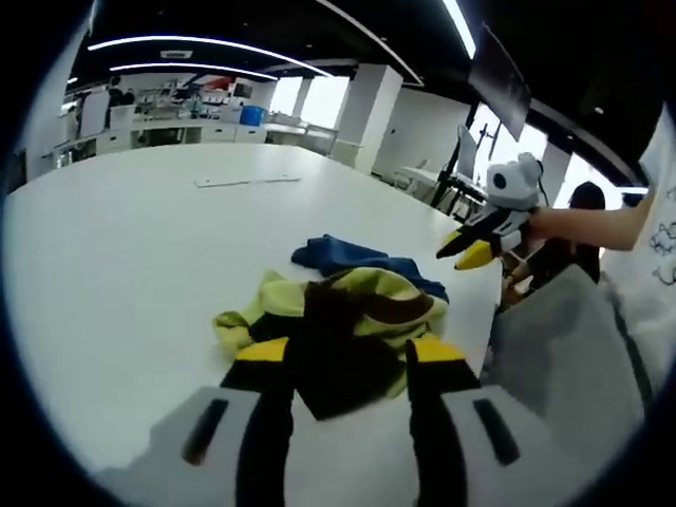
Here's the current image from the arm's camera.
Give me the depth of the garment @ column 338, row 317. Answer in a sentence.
The garment @ column 338, row 317 is at a depth of 153 mm.
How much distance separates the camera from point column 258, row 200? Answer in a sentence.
Point column 258, row 200 sits 417 mm from the camera.
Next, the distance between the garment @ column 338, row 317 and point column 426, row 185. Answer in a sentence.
The 3D distance between the garment @ column 338, row 317 and point column 426, row 185 comes to 2517 mm.
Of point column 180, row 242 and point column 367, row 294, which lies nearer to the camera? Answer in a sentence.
Of point column 180, row 242 and point column 367, row 294, the lower depth value goes to point column 367, row 294.
